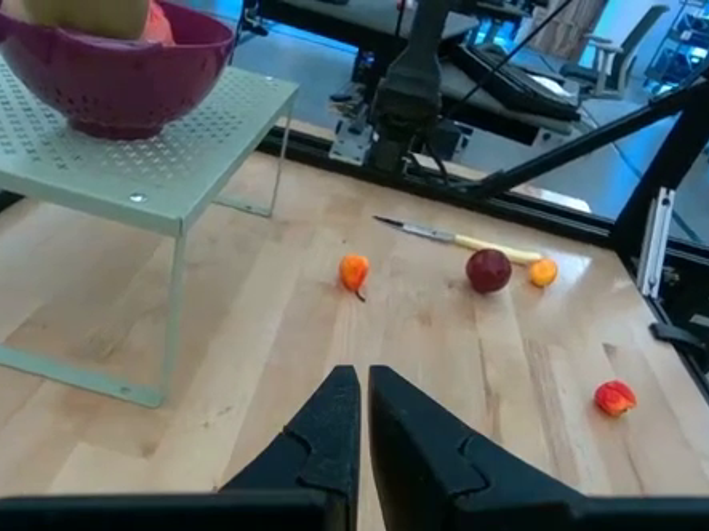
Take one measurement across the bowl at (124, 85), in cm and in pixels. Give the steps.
Actual size ≈ 12.0 cm
Edge pixels: (11, 69), (221, 71)
Size in pixels = sqrt((221 - 11)^2 + (71 - 69)^2) = 210 px
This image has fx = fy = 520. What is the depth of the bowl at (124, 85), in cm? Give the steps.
Distance from the camera = focal length * actual size / size in pixels = 520 * 12.0 / 210 = 29.7 cm
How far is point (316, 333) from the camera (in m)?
0.466
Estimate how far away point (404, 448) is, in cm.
7.7
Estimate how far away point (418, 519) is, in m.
0.072
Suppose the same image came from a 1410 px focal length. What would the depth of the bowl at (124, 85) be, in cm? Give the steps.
Distance from the camera = focal length * actual size / size in pixels = 1410 * 12.0 / 210 = 80.6 cm
